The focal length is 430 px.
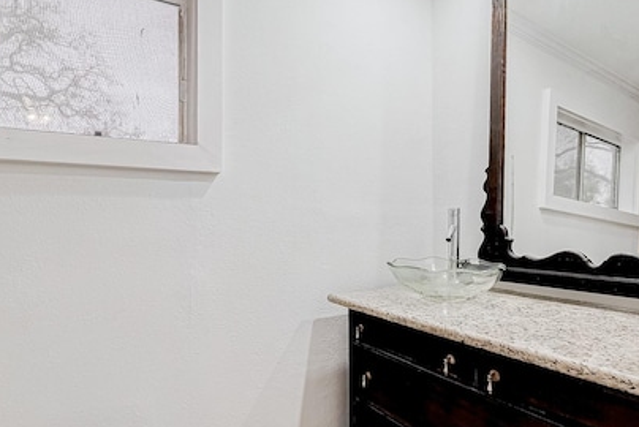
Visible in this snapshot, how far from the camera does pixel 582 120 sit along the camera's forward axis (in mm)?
1545

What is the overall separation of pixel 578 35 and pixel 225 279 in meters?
1.54

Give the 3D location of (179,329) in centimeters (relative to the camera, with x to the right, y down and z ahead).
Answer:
(-49, 41, 151)

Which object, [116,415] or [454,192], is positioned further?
[454,192]

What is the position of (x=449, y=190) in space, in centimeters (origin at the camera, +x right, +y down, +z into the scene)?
(61, -11, 204)

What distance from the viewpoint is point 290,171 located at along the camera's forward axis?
1.74 m

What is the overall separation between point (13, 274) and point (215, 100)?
849 mm

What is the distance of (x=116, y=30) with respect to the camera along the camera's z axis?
1514mm

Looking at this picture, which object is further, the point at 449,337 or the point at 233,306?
the point at 233,306

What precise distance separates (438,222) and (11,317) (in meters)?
1.73

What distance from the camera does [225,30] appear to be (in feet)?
5.28

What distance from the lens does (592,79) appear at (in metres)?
1.53

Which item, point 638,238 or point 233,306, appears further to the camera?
point 233,306

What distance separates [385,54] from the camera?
201cm

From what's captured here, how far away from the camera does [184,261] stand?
1.52m

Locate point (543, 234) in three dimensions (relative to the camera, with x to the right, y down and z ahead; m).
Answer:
(0.84, 0.08, 1.63)

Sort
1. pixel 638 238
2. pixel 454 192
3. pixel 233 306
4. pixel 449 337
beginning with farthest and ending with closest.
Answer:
1. pixel 454 192
2. pixel 233 306
3. pixel 638 238
4. pixel 449 337

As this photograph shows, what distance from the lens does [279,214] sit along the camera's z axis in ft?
5.61

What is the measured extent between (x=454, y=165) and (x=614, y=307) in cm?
88

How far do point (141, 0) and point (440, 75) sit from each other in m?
1.35

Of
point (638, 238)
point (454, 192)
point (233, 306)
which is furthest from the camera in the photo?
point (454, 192)

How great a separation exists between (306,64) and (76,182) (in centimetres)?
98

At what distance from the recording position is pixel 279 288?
5.59ft
